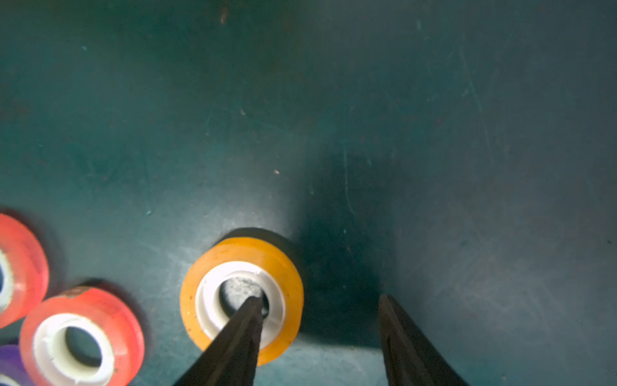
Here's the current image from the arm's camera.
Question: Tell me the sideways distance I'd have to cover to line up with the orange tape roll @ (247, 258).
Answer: left by 2.9 centimeters

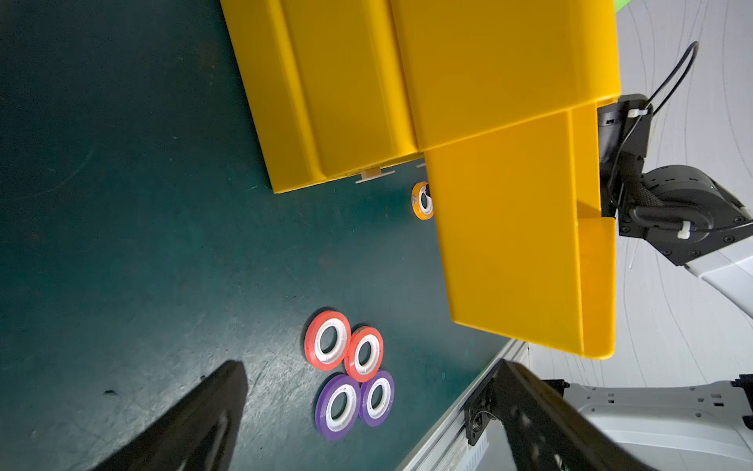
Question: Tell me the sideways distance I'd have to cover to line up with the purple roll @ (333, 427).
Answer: left by 3.8 centimeters

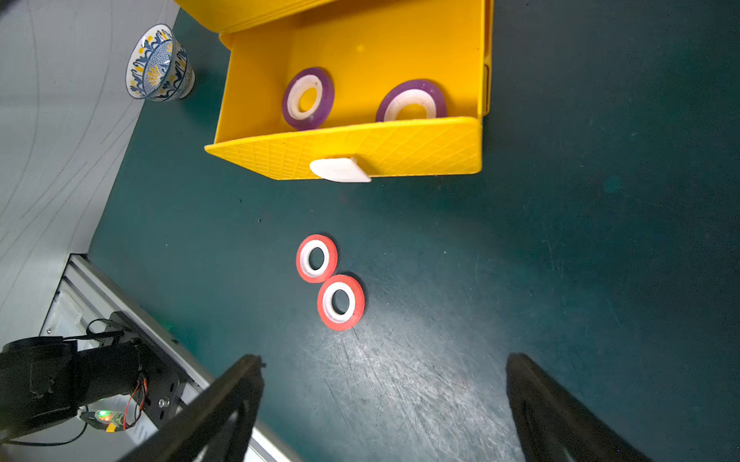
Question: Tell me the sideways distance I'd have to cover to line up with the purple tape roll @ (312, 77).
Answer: left by 5.9 centimeters

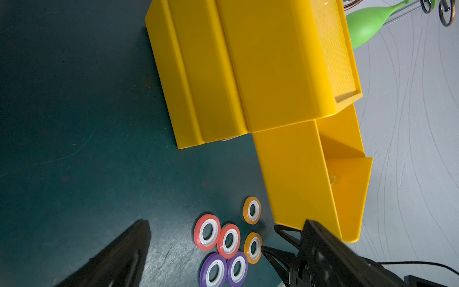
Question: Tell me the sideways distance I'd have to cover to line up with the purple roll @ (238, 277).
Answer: right by 2.1 centimeters

